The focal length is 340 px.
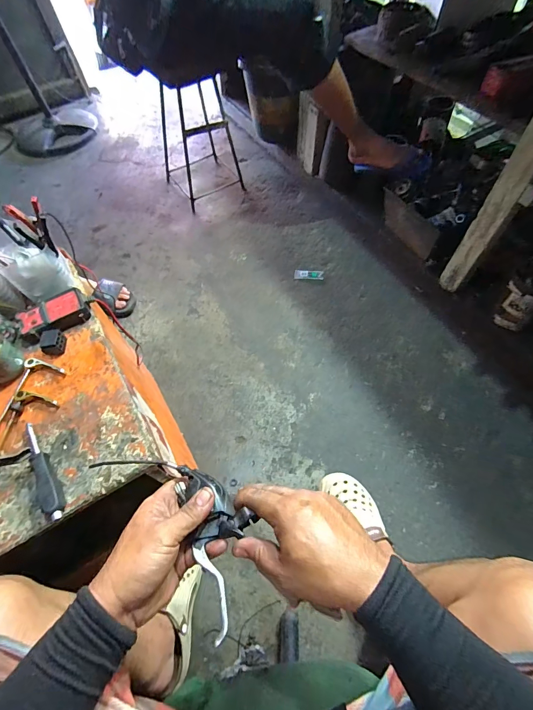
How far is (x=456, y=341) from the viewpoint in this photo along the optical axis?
1073 mm

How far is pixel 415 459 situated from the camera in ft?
2.956

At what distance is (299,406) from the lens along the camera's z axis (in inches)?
38.87

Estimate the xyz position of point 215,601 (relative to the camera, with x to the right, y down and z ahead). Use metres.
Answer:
(-0.115, 0.551, 0.769)

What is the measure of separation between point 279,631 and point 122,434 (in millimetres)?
592

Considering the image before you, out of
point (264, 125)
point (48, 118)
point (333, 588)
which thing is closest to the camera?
point (333, 588)

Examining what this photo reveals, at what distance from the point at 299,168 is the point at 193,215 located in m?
0.538

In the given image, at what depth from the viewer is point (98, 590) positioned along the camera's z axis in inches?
12.25

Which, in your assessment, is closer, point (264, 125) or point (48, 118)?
point (264, 125)

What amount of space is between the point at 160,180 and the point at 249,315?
0.878 m

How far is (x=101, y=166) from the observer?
1679mm

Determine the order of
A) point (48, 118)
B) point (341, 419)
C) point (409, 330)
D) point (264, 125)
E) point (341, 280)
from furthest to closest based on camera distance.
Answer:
point (48, 118) > point (264, 125) > point (341, 280) > point (409, 330) > point (341, 419)

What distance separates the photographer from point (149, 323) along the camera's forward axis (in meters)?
1.165

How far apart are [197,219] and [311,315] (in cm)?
67.1

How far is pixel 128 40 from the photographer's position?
0.952m

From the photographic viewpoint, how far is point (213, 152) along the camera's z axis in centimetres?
160.2

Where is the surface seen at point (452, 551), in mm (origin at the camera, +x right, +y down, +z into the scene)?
(424, 450, 785)

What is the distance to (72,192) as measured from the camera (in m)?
1.617

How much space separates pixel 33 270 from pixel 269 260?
0.852 meters

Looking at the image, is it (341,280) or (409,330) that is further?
(341,280)

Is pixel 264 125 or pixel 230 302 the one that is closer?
pixel 230 302

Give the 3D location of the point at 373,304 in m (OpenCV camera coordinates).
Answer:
(0.365, -0.174, 1.177)

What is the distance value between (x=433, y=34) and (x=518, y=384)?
107.3 cm
